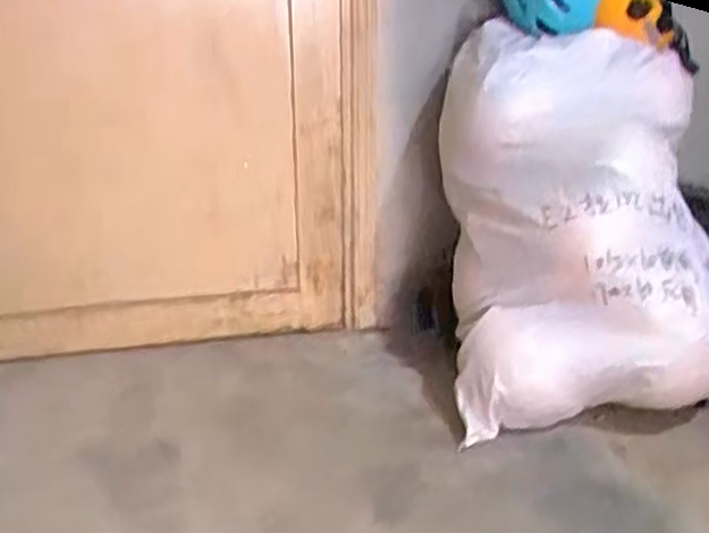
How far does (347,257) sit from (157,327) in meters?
0.50

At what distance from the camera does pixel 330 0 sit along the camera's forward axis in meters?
2.00

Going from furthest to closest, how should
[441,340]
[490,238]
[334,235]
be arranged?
[334,235]
[441,340]
[490,238]

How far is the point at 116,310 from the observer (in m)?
2.02

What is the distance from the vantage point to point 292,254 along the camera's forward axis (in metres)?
2.18

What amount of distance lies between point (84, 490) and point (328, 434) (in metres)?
0.44

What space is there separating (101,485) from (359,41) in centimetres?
121.5

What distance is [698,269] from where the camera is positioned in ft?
4.78

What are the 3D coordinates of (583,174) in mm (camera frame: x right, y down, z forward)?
(393, -159, 1458)

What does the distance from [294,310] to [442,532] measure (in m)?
0.91

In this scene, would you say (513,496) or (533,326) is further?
(533,326)

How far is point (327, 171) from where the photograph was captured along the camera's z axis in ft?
7.00

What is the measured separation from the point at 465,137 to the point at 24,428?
1014mm

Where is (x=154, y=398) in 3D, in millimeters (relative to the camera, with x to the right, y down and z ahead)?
(-396, 262, 1686)

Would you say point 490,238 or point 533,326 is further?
point 490,238

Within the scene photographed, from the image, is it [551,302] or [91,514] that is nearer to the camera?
[91,514]

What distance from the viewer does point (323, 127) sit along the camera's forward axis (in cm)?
212.7

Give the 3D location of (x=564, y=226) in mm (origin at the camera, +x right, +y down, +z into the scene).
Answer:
(361, -69, 1463)

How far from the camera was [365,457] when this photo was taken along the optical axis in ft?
4.96

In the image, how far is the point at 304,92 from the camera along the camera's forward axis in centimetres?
211.1

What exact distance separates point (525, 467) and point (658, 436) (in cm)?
31.1

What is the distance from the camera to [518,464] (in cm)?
148.3

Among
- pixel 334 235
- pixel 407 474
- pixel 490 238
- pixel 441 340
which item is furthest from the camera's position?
pixel 334 235
